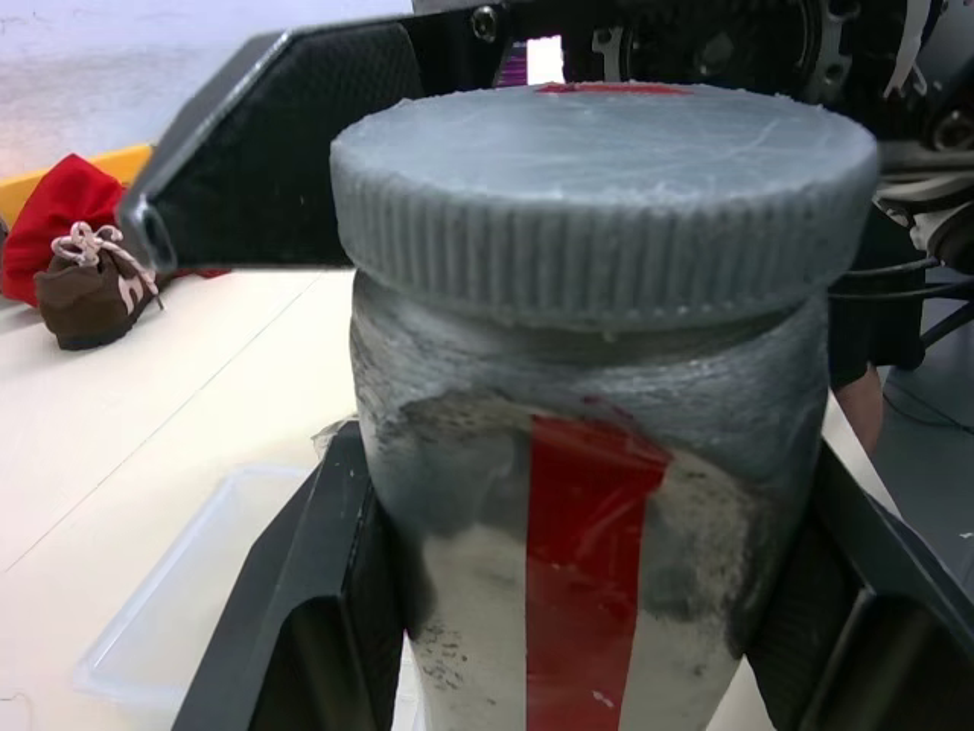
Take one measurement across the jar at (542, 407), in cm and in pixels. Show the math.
Actual size ≈ 4.8 cm
Opposite edges: (359, 407), (824, 407)
Size in the image = 824 - 359 = 465 px
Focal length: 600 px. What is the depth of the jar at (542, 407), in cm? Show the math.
Depth = focal length * actual size / size in the image = 600 * 4.8 / 465 = 6.2 cm
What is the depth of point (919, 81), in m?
0.100
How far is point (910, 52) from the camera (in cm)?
9.7
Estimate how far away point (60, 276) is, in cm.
45.3
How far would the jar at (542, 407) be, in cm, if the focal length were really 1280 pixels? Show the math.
Depth = focal length * actual size / size in the image = 1280 * 4.8 / 465 = 13.2 cm
